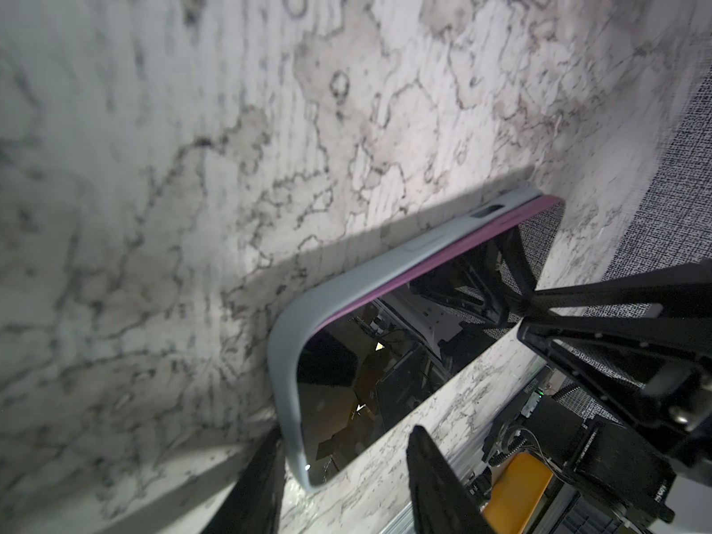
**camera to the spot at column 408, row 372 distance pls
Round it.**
11 cm

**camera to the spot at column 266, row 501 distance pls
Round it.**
7 cm

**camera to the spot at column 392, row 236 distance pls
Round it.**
10 cm

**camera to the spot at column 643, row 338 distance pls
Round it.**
13 cm

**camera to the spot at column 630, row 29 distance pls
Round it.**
17 cm

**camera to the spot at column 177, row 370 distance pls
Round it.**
6 cm

